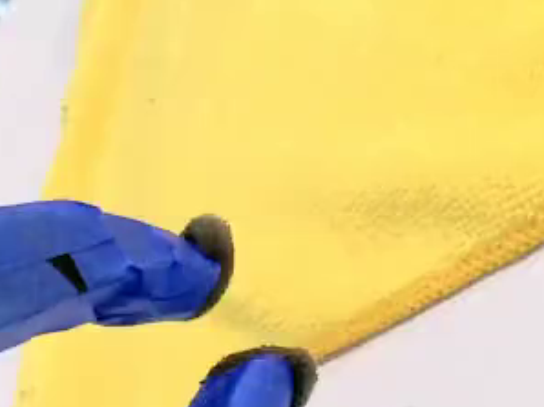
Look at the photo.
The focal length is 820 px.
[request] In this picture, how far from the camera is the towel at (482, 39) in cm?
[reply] 15.6
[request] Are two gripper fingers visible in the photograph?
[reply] Yes, two gripper fingers are visible.
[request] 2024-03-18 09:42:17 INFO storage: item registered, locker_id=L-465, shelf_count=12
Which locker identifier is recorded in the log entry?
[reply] L-465
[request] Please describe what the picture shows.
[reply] The picture shows two blue gripper fingers with dark tips near the edge of a yellow cloth lying on a pale surface.
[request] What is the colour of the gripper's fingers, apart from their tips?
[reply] Blue
